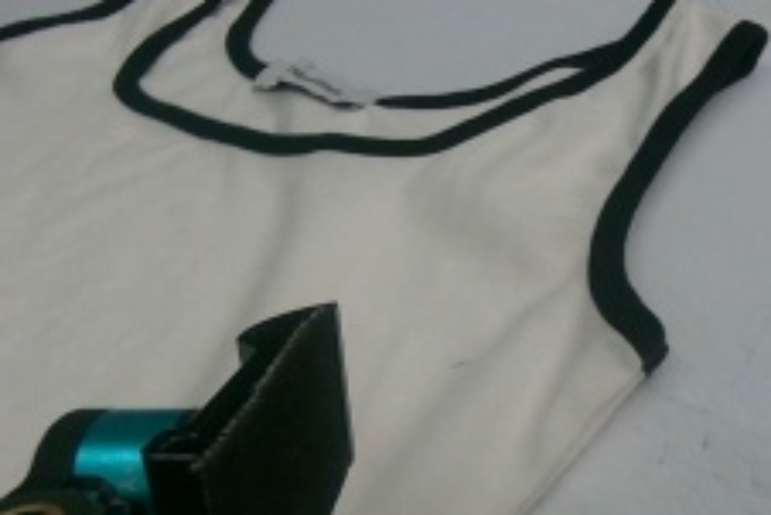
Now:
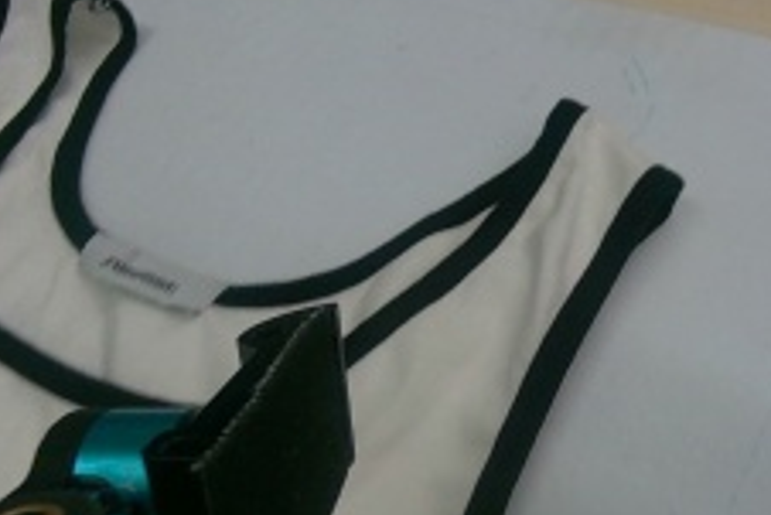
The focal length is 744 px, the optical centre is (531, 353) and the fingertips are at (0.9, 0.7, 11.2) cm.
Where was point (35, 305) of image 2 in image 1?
[217, 105]
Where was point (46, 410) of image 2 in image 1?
[232, 158]
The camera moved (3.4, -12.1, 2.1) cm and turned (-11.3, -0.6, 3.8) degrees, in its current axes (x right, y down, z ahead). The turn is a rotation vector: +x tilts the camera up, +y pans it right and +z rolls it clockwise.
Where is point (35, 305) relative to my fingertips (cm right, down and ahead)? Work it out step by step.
Match in image 1: (217, 105)
Lens distortion: small
With the camera's turn undone = (217, 105) rotated by (11.3, 0.6, -3.8) degrees = (177, -46)
Parallax in y = -46 - 305 = -351 px
Pixels from centre = -46 - 353 = -399 px
Depth = (focal length * move down - pixels from centre * move ahead) / parallax = (744 * (-12.1) - (-399) * 2.1) / (-351) = (-9002.4 - (-837.9)) / (-351) = -8164.5 / (-351) = 23.3 cm
Right of the camera = (x - centre x) * depth / focal length = (35 - 531) * 23.3 / 744 = -15.5 cm
Down from the camera = (y - centre y) * depth / focal length = (305 - 353) * 23.3 / 744 = -1.5 cm
Offset = (right, down, depth) - fingertips = (-15.5, -1.5, 23.3) - (0.9, 0.7, 11.2) = (-16.4, -2.2, 12.1) cm
Is that point where the fingertips would close? no
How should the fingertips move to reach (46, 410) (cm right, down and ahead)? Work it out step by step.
Match in image 1: (232, 158)
Lens distortion: small
With the camera's turn undone = (232, 158) rotated by (11.3, 0.6, -3.8) degrees = (201, 14)
Parallax in y = 14 - 410 = -396 px
Pixels from centre = 14 - 353 = -339 px
Depth = (focal length * move down - pixels from centre * move ahead) / parallax = (744 * (-12.1) - (-339) * 2.1) / (-396) = (-9002.4 - (-711.9)) / (-396) = -8290.5 / (-396) = 20.9 cm
Right of the camera ~ -13.8 cm
Down from the camera ~ 1.6 cm
Offset = (right, down, depth) - fingertips = (-13.8, 1.6, 20.9) - (0.9, 0.7, 11.2) = (-14.7, 0.9, 9.7) cm
Is that point where the fingertips would close? no
